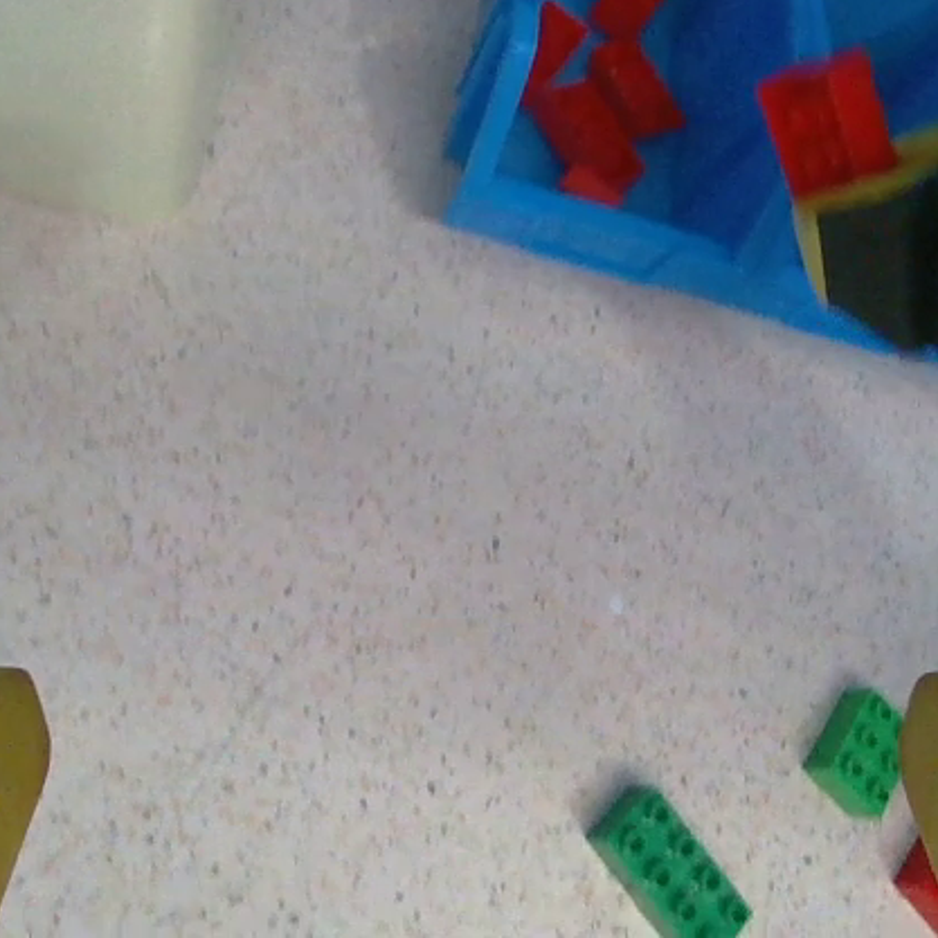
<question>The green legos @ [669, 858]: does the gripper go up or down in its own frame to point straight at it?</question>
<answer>down</answer>
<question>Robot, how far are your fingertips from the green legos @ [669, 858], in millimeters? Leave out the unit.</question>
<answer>308</answer>
